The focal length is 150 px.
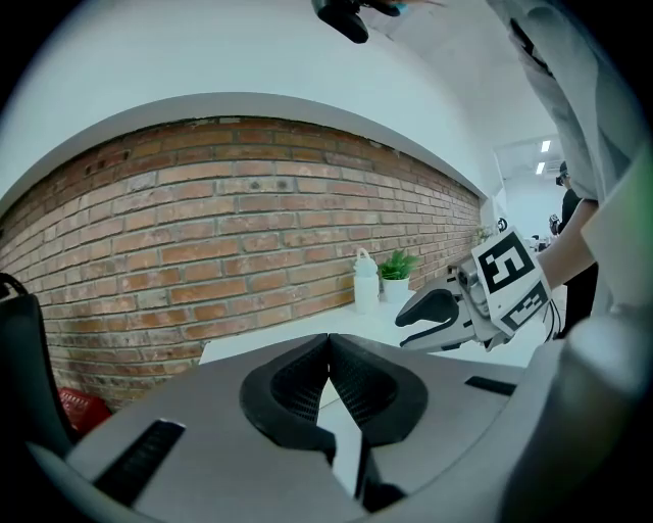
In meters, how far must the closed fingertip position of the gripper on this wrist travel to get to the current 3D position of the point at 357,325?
0.383

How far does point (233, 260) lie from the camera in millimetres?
418

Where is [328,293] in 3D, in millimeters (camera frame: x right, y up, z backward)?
(7, -126, -562)

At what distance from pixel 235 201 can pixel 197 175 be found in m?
0.153

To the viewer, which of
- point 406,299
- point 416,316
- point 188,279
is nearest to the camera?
point 416,316

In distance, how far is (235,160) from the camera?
396 millimetres

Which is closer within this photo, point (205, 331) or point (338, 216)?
point (205, 331)

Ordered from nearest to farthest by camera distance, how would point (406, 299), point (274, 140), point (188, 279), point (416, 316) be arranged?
point (416, 316) → point (188, 279) → point (274, 140) → point (406, 299)

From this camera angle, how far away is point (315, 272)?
0.537 metres

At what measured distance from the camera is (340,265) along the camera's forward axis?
57.9 cm

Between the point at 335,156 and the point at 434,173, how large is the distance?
34.09 inches

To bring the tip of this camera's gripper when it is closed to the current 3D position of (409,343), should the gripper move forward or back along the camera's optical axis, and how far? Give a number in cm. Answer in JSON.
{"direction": "forward", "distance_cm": 6.7}

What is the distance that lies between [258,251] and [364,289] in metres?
0.361

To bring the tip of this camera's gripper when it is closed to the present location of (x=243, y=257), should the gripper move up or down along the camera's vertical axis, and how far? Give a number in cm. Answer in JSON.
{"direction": "up", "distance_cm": 5.9}

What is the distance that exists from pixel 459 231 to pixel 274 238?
1542mm

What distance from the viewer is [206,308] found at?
387 millimetres

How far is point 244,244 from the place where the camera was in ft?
1.411

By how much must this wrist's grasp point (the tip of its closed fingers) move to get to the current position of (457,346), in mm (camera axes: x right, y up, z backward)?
(153, -53, -30)

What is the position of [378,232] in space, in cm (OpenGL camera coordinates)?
(23.1, 12.2, -66.0)

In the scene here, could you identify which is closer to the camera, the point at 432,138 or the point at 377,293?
the point at 377,293

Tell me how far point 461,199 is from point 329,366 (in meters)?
1.849

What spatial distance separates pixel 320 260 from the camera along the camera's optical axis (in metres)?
0.543

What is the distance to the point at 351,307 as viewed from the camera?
0.571m

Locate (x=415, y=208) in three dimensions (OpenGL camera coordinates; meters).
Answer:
(0.516, 0.294, -0.792)

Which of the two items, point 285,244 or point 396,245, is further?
point 396,245

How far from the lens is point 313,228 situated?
525 mm

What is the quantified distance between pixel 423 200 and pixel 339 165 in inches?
24.41
